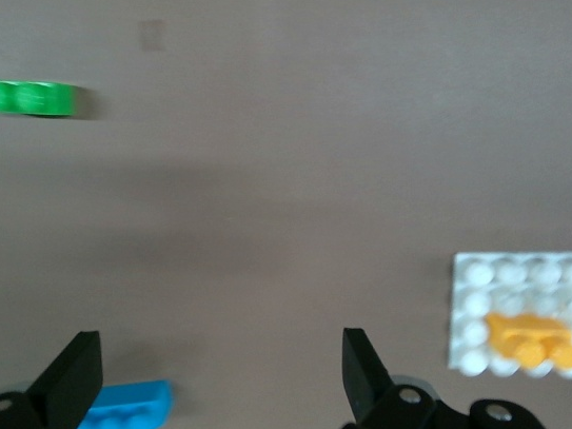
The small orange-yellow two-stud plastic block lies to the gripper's right.
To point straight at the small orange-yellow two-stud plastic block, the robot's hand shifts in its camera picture down.
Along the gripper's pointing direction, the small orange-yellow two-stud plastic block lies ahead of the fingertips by 22.6cm.
